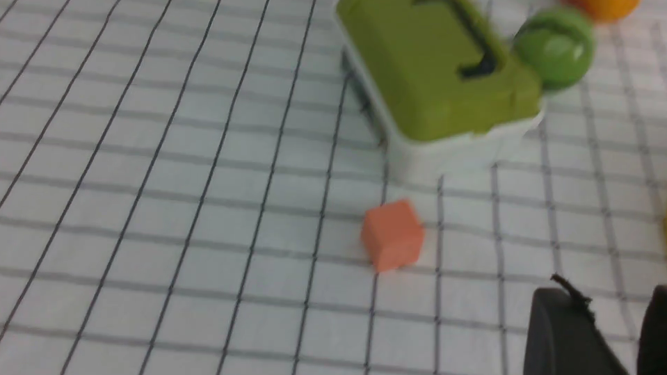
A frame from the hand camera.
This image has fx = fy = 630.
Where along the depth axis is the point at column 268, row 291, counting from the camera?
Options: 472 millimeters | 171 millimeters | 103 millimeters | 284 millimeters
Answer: 472 millimeters
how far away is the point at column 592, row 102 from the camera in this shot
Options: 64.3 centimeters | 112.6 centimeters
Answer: 64.3 centimeters
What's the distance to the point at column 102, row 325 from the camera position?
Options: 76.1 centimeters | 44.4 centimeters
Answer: 44.4 centimeters
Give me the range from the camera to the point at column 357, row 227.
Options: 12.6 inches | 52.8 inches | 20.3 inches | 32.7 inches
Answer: 20.3 inches
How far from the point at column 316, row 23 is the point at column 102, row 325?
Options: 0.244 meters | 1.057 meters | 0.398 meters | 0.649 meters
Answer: 0.398 meters
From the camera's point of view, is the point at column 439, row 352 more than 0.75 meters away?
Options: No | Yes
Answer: No
